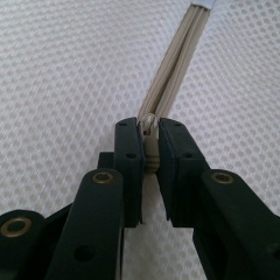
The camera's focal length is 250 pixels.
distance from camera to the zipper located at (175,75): 12.9 centimeters
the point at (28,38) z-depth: 12.7 centimeters
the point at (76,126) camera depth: 11.6 centimeters
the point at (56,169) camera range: 10.9 centimeters
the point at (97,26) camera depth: 13.3 centimeters
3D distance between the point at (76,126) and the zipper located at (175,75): 5.6 centimeters
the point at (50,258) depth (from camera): 6.0 centimeters
